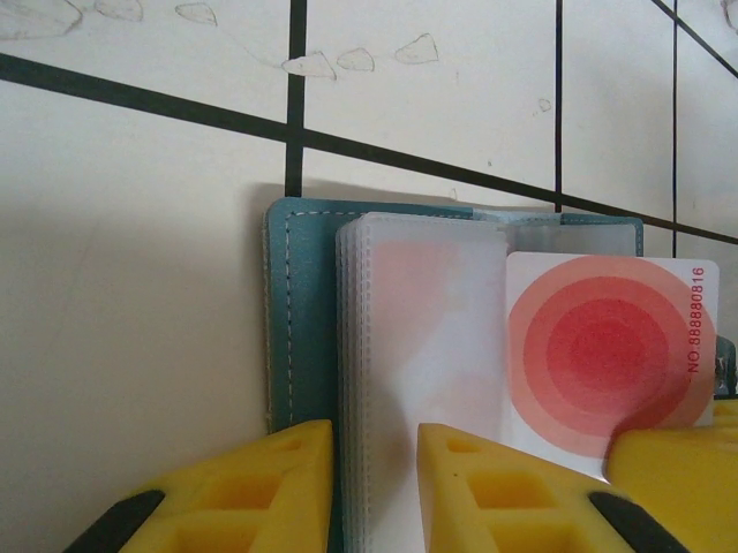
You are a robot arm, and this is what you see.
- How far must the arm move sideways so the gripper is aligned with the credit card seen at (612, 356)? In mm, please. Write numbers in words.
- Sixty millimetres right
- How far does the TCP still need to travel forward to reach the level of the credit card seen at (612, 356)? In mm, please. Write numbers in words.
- Twenty-five millimetres
